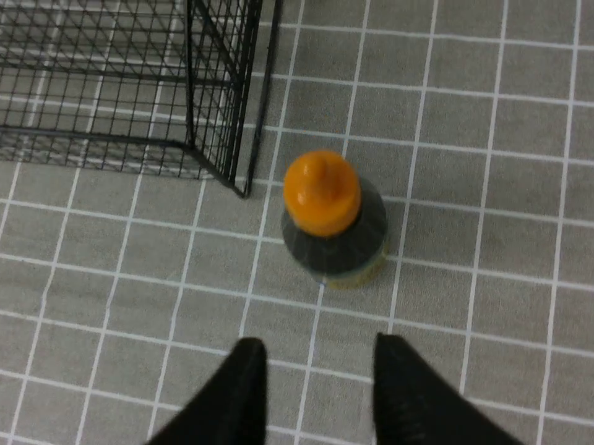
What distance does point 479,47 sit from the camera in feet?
1.318

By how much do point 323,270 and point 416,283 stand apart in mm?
106

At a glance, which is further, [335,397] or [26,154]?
[26,154]

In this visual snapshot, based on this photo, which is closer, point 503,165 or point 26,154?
point 503,165

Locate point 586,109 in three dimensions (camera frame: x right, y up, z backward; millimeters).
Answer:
(195, 77, -381)

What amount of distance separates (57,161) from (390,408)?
39.3cm

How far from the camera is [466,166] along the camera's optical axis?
1.259 ft

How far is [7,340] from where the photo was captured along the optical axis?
0.401 metres

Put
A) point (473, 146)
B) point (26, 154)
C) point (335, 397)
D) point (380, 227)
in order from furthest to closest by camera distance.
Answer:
point (26, 154)
point (473, 146)
point (335, 397)
point (380, 227)

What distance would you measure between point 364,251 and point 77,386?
234 mm

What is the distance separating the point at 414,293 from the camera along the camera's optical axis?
1.212 feet

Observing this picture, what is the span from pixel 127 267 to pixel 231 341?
9.3cm

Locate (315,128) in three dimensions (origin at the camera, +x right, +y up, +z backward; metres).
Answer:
(0.013, 0.068, -0.405)

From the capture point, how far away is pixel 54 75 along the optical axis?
44.6cm

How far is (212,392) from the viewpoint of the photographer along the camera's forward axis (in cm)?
9.1

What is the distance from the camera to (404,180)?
38.8cm

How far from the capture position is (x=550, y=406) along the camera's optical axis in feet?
1.123

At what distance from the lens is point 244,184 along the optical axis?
1.316 ft

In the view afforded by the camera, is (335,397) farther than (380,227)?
Yes

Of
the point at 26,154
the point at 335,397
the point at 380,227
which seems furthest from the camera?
the point at 26,154

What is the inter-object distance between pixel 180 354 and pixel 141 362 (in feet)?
0.091

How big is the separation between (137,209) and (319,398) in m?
0.186

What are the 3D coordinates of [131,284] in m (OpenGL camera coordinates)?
(-0.117, -0.044, -0.397)
